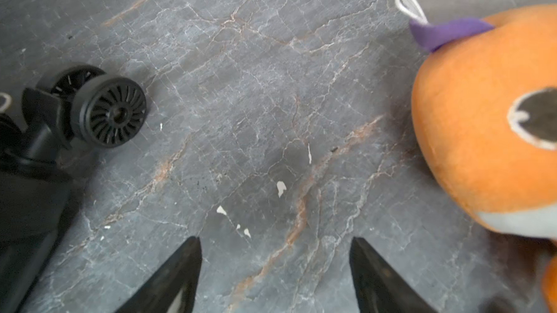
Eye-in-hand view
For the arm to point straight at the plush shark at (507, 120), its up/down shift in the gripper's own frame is two inches up.
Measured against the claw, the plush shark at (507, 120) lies right.
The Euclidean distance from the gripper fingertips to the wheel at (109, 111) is six inches.
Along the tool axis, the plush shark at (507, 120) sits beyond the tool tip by one inch.
